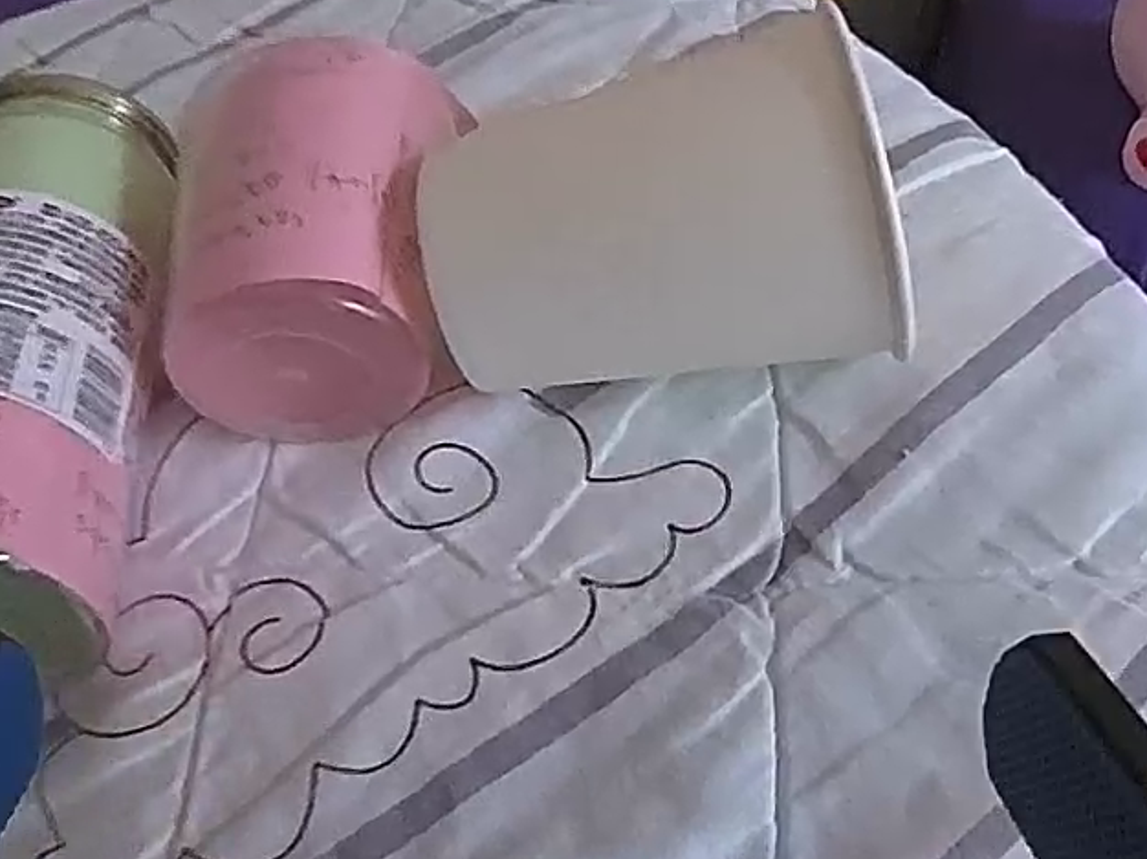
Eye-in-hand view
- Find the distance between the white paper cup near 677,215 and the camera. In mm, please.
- 204 mm
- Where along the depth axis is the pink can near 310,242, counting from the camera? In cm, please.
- 22.0 cm
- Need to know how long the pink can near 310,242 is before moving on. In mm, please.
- 88 mm
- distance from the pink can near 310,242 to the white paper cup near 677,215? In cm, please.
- 7.1 cm
